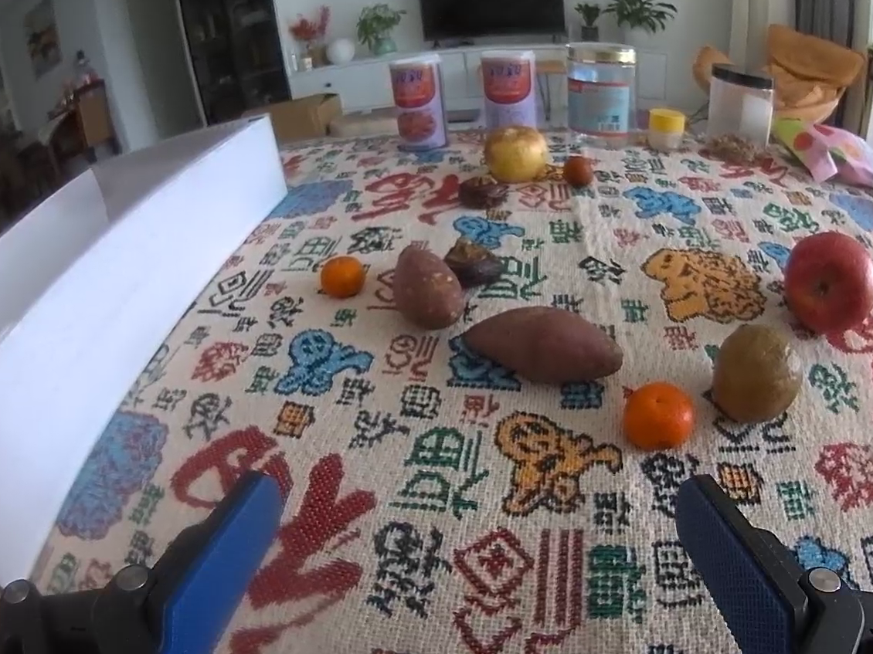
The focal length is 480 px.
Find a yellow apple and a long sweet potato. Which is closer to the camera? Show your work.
Yellow apple: at (517, 154), depth ≈ 43.2 cm
Long sweet potato: at (544, 345), depth ≈ 23.2 cm
Comparison: 23.2 < 43.2
Closer to the camera: long sweet potato
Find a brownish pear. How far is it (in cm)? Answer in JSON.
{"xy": [758, 374], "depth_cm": 19.2}
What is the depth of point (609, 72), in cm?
47.8
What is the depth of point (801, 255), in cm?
24.5
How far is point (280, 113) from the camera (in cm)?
251.6
